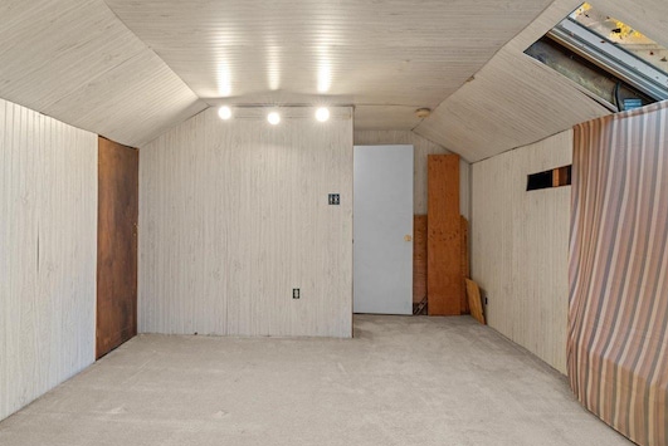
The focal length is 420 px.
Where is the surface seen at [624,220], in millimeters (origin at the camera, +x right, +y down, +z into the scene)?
(1868, -15, 2840)

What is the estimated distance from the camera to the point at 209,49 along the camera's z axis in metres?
3.14

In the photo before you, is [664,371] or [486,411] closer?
[664,371]

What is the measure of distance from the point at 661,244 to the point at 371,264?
3.73 meters

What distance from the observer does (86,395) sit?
3057 millimetres

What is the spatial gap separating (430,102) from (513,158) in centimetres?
111

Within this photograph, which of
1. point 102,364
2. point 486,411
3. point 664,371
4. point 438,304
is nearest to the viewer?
point 664,371

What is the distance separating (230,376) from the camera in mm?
3537

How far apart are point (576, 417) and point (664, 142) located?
1.82 m

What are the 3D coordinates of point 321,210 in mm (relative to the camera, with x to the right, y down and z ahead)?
(-148, -141, 4802)

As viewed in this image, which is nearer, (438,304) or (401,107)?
(401,107)

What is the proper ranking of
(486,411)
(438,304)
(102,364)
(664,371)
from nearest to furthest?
(664,371) < (486,411) < (102,364) < (438,304)

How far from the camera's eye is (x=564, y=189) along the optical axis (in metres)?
3.74

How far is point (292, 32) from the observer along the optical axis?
2.87m

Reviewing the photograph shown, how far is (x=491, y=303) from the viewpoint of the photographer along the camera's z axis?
212 inches

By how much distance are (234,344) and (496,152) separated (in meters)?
3.74

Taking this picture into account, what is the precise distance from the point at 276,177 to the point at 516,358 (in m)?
3.07

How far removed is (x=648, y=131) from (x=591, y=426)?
6.17 ft

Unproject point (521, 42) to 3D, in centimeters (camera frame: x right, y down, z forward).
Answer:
(127, -123, 296)

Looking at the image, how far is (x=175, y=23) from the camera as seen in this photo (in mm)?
2700

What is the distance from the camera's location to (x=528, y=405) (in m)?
3.09

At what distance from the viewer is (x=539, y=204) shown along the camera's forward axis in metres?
4.21

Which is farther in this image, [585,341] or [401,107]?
[401,107]
